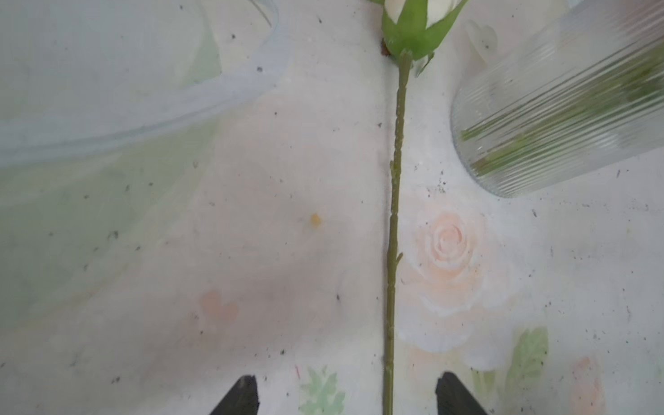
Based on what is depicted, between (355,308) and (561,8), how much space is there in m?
0.341

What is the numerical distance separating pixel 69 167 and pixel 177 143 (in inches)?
1.55

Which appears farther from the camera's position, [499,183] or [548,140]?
[499,183]

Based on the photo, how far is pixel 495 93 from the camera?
0.588ft

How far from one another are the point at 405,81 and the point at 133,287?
0.173 meters

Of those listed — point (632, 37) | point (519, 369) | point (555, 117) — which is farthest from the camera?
point (519, 369)

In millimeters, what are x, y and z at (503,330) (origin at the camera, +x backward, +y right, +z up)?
(-188, 112, -75)

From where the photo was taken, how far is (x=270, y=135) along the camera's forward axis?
0.520ft

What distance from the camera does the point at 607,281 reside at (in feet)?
0.774

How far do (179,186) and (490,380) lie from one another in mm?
199

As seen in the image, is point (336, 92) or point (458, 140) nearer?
point (336, 92)

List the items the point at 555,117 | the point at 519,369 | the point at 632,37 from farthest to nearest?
the point at 519,369 → the point at 555,117 → the point at 632,37

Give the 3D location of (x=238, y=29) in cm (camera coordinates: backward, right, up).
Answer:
(-16.4, -4.8, 8.6)

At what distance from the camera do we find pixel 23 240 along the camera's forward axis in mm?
116

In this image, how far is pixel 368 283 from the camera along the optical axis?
16.1cm

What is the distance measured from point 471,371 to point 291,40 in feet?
0.678

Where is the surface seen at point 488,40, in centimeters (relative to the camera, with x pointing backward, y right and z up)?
(-23.9, 12.5, 12.4)

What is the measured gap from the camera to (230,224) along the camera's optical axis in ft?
0.468

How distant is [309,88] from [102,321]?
0.137 meters

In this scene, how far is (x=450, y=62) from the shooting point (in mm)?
218

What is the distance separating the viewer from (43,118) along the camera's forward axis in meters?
0.126

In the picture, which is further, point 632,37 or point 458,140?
point 458,140

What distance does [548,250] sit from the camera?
0.218 meters
